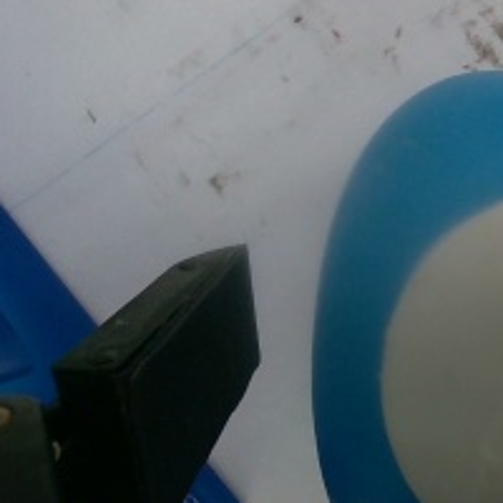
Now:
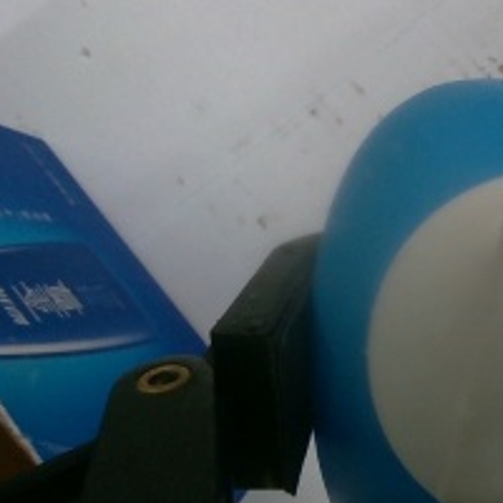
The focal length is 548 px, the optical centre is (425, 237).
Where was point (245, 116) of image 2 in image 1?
[193, 21]
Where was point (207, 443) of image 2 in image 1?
on the gripper
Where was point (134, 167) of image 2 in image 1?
[19, 92]
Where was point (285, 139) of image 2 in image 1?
[254, 59]
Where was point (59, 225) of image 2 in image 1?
out of view
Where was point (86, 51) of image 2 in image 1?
out of view
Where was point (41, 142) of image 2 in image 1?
out of view
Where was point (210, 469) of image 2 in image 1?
on the gripper
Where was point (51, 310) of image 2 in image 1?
out of view
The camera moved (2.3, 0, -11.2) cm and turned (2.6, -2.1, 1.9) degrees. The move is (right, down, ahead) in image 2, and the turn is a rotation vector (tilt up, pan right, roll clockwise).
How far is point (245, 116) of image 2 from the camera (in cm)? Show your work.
In image 1: (193, 21)
Lens distortion: small
Without the rotation = (193, 21) rotated by (-2.6, 2.1, -1.9) degrees = (213, 59)
Disparity in y = 59 - 116 = -57 px
Pixels from centre = 59 - 237 = -178 px
Depth = (focal length * move down - pixels from centre * move ahead) / disparity = (548 * 0 - (-178) * (-11.2)) / (-57) = (0 - 1993.6) / (-57) = -1993.6 / (-57) = 35.0 cm
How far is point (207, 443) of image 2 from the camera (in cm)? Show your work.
In image 1: it moves with the camera, so can't triangulate
Depth by eye: about 5.8 cm
